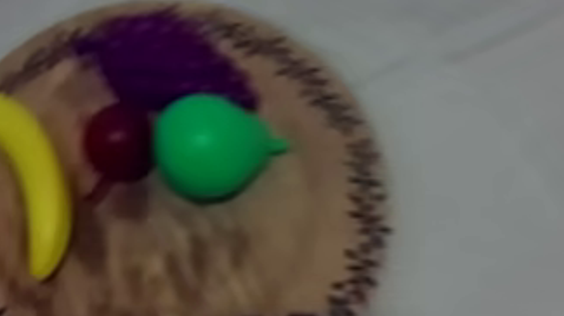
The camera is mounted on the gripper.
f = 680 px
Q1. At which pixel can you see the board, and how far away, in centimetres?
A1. (174, 276), 40.6 cm

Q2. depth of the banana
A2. 39.7 cm.

